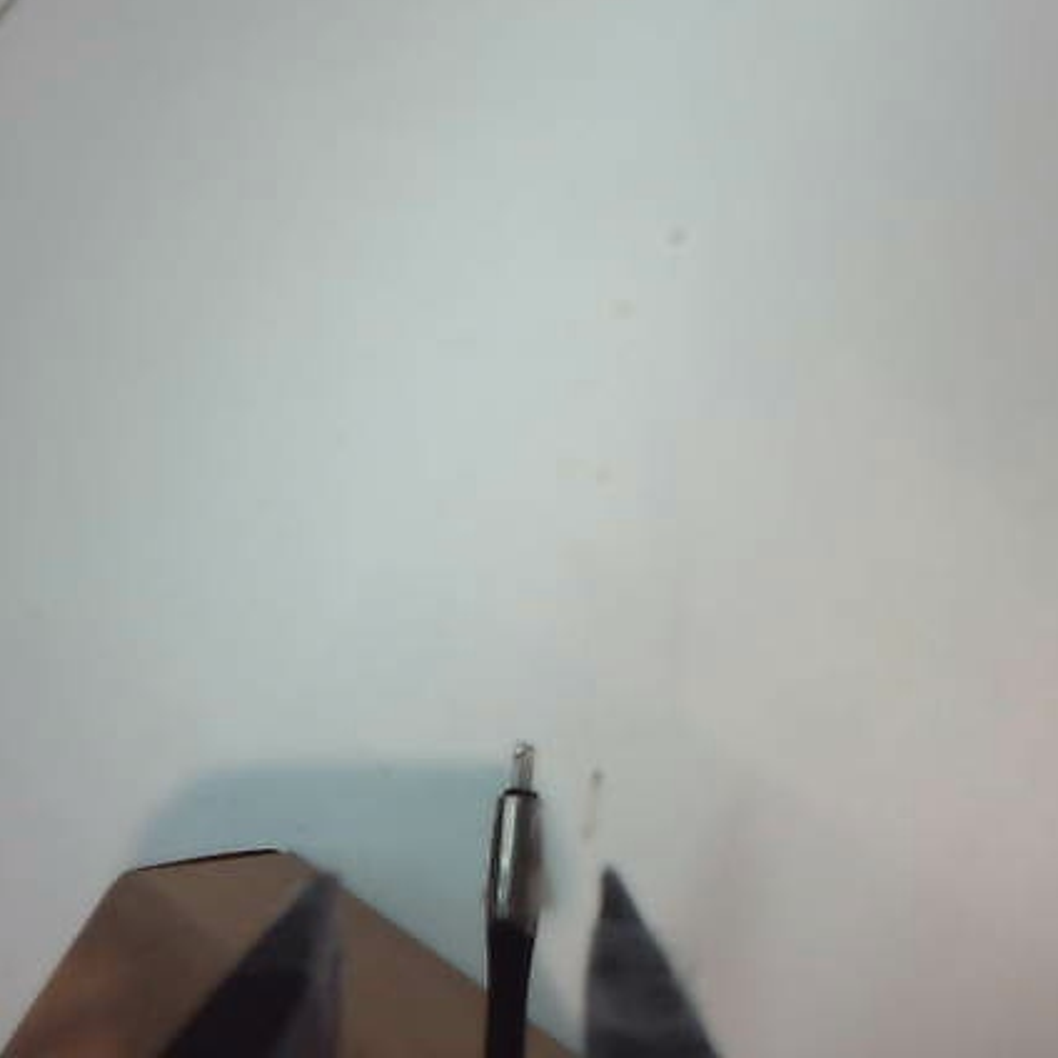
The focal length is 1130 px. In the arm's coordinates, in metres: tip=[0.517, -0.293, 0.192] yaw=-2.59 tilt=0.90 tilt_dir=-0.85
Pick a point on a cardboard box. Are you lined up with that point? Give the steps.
Cardboard box: pixel (185, 969)
Going straight down, the gripper lands at: (673, 913)
Error right in the picture ≈ -0.065 m
Error up in the picture ≈ -0.009 m
Picture right, in the arm's axes = (cos(yaw), sin(yaw)) = (cos(-2.59), sin(-2.59)) = (-0.852, -0.524)
Picture up, in the arm's axes = (-sin(yaw), cos(yaw)) = (0.524, -0.852)
Move = error right × picture right + error up × picture up = -0.065 × (-0.852, -0.524) + (-0.009) × (0.524, -0.852) = (0.051, 0.042) m
Goal = tip + move = (0.517, -0.293) + (0.051, 0.042) = (0.568, -0.251) m
Length of the move = √(0.051² + 0.042²) = 0.066 m
Lined up (within 0.02 m)? 0.066 ≥ 0.02, so no
